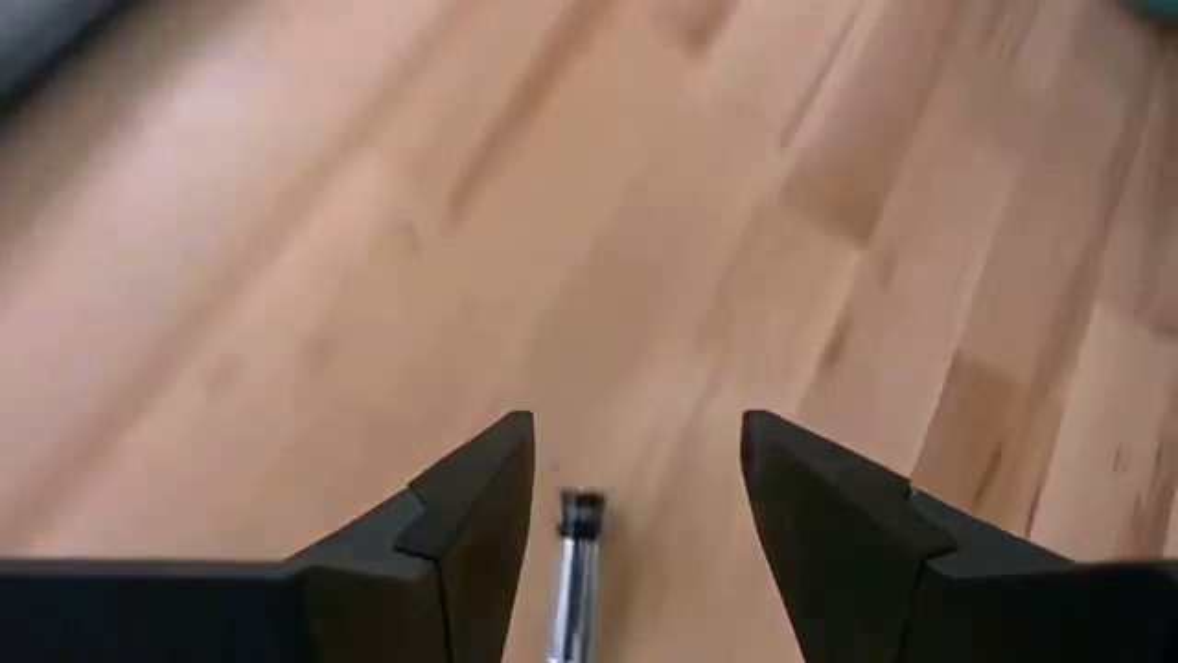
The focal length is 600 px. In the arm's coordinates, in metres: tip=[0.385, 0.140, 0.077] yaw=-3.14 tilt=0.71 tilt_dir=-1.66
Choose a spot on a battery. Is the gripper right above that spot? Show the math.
Battery: at (575, 571)
Going straight down, the gripper lands at: (604, 490)
Gap right in the picture ≈ -0.009 m
Gap up in the picture ≈ -0.024 m
Picture right, in the arm's axes = (cos(yaw), sin(yaw)) = (cos(-3.14), sin(-3.14)) = (-1.000, -0.002)
Picture up, in the arm's axes = (-sin(yaw), cos(yaw)) = (0.002, -1.000)
Move = gap right · picture right + gap up · picture up = -0.009 · (-1.000, -0.002) + (-0.024) · (0.002, -1.000) = (0.009, 0.024) m
Goal = tip + move = (0.385, 0.140) + (0.009, 0.024) = (0.394, 0.164) m
Length of the move = √(0.009² + 0.024²) = 0.026 m
Lined up (within 0.02 m)? 0.026 ≥ 0.02, so no
